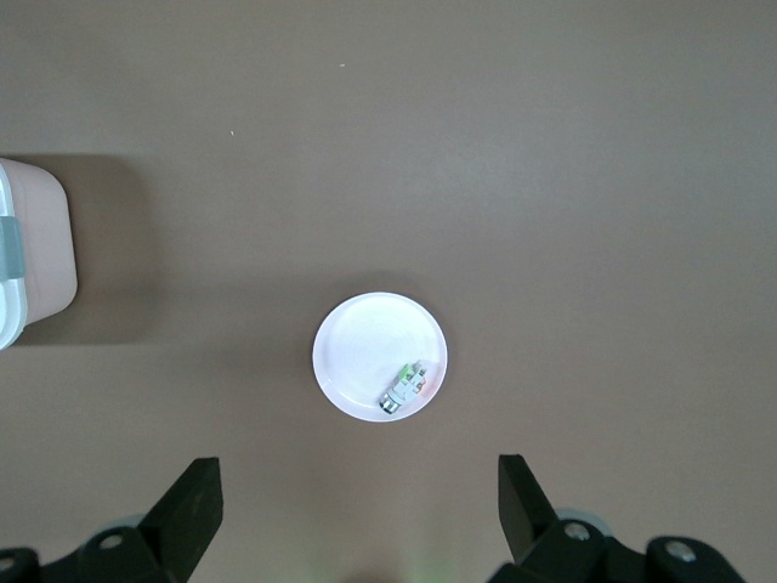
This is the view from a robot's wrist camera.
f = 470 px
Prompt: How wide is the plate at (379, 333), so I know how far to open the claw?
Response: 18.4 centimeters

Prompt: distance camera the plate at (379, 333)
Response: 65.1 centimeters

